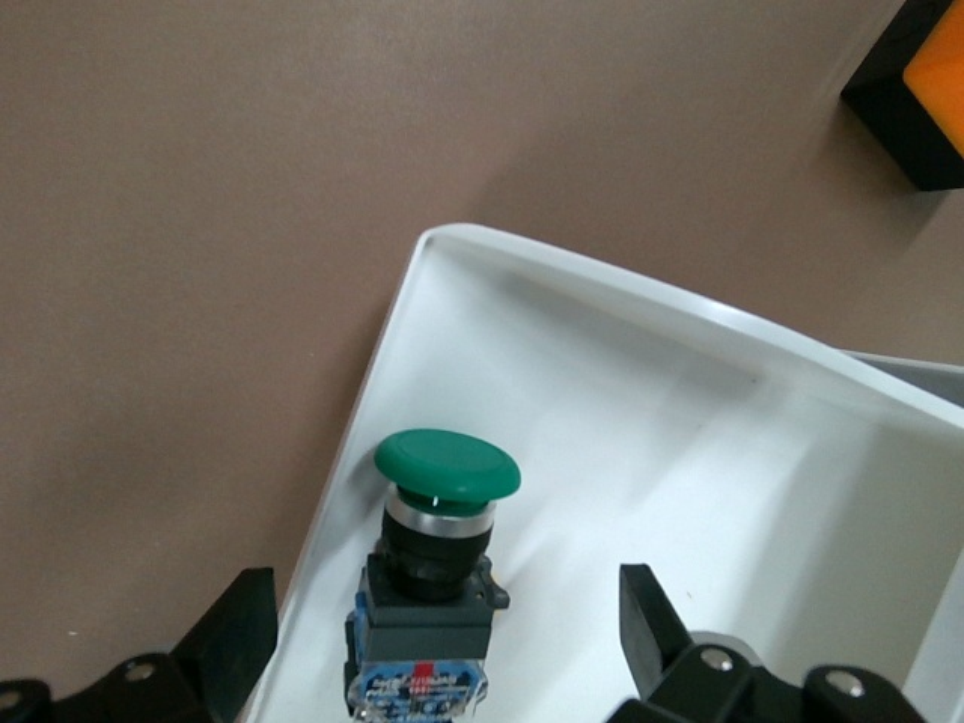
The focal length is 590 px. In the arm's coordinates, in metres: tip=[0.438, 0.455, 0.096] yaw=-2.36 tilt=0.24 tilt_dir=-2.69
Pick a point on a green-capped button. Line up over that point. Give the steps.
Green-capped button: at (436, 574)
Where the gripper would land: (447, 576)
Gap right in the picture ≈ -0.006 m
Gap up in the picture ≈ 0.012 m
Picture right, in the arm's axes = (cos(yaw), sin(yaw)) = (cos(-2.36), sin(-2.36)) = (-0.710, -0.704)
Picture up, in the arm's axes = (-sin(yaw), cos(yaw)) = (0.704, -0.710)
Move = gap right × picture right + gap up × picture up = -0.006 × (-0.710, -0.704) + 0.012 × (0.704, -0.710) = (0.013, -0.004) m
New position = tip + move = (0.438, 0.455) + (0.013, -0.004) = (0.451, 0.451) m
Length of the move = √(0.013² + (-0.004)²) = 0.014 m
Lined up to begin with (within 0.02 m)? 0.014 < 0.02, so yes
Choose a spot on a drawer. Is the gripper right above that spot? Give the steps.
Drawer: at (631, 295)
Where the gripper would land: (447, 576)
Gap right in the picture ≈ 0.041 m
Gap up in the picture ≈ 0.079 m
Picture right, in the arm's axes = (cos(yaw), sin(yaw)) = (cos(-2.36), sin(-2.36)) = (-0.710, -0.704)
Picture up, in the arm's axes = (-sin(yaw), cos(yaw)) = (0.704, -0.710)
Move = gap right × picture right + gap up × picture up = 0.041 × (-0.710, -0.704) + 0.079 × (0.704, -0.710) = (0.027, -0.085) m
New position = tip + move = (0.438, 0.455) + (0.027, -0.085) = (0.465, 0.370) m
Length of the move = √(0.027² + (-0.085)²) = 0.089 m
Lined up (within 0.02 m)? 0.089 ≥ 0.02, so no
